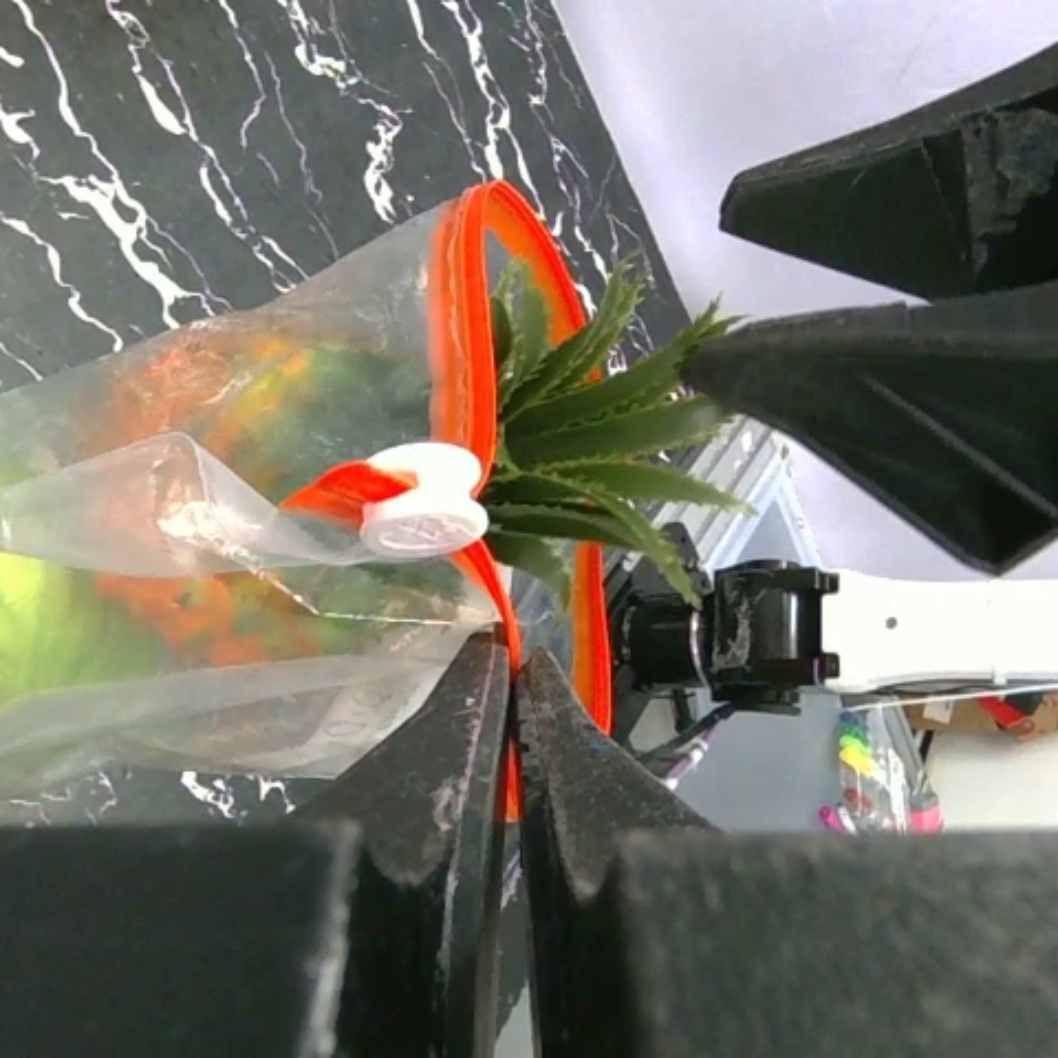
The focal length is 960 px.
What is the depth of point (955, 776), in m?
2.949
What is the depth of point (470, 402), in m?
0.151
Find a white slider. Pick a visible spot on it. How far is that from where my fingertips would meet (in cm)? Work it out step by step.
Where the fingertips would meet: pixel (510, 658), depth ≈ 14.9 cm
White slider: pixel (426, 523), depth ≈ 13.6 cm
Ahead = object depth − fingertip depth = 13.6 − 14.9 = -1.3 cm
Right of the fingertips ≈ -1.2 cm
Down from the fingertips ≈ -2.1 cm
Total distance = √(ahead² + right² + down²) = √((-1.3)² + (-1.2)² + (-2.1)²) = 2.7 cm
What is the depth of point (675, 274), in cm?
74.5
